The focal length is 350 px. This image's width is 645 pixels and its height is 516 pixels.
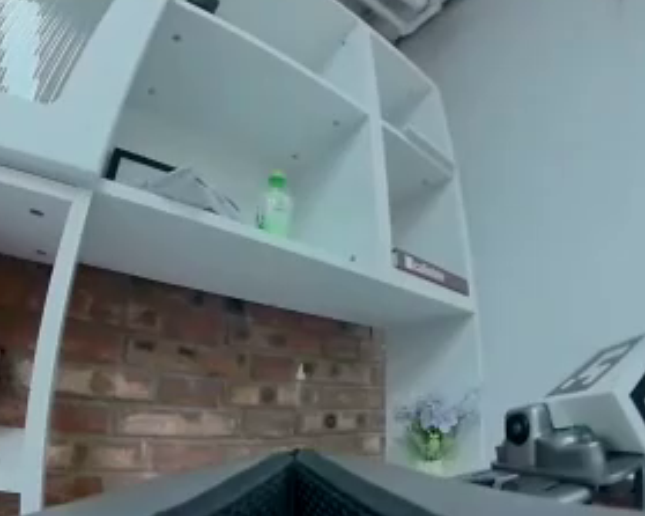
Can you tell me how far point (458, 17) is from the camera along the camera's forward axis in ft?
4.391

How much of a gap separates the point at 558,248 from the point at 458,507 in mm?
961

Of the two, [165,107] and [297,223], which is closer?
[165,107]

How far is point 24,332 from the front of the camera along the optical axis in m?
0.421

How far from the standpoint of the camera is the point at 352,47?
75.8 centimetres

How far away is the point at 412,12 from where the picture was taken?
1.319 m

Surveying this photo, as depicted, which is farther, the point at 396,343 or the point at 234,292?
the point at 396,343

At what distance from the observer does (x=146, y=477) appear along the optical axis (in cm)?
47.3

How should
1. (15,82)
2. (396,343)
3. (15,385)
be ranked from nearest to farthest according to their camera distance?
(15,82)
(15,385)
(396,343)

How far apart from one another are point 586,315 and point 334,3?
92.2 cm

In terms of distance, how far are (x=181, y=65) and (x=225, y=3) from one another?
30.9 cm

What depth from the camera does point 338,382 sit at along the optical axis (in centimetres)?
80.5

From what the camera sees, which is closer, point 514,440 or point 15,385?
point 514,440

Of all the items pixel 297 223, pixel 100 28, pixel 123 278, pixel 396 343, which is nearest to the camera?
pixel 100 28

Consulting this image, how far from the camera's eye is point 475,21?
4.145ft

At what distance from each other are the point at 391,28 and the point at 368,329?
1.354 m

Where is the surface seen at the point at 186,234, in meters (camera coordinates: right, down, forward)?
(-0.153, -0.028, 0.376)

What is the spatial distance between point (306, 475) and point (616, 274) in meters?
0.924

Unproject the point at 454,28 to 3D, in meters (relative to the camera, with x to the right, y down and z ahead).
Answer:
(0.575, -0.986, 1.341)

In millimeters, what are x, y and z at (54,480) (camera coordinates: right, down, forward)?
(-406, 336, 380)

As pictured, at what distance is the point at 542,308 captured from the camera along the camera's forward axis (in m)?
0.814

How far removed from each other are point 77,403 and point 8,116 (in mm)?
433

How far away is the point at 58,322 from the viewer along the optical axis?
232 mm
